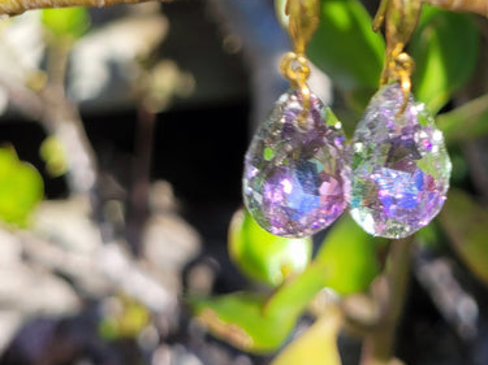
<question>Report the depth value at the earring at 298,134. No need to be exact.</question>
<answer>In this image, the depth of the earring at 298,134 is roughly 0.13 m.</answer>
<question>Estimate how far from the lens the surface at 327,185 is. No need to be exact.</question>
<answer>The scene depth at the surface at 327,185 is 0.13 m.</answer>
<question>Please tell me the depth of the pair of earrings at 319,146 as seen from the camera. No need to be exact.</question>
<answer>The camera's distance to the pair of earrings at 319,146 comes out to 0.13 m.</answer>
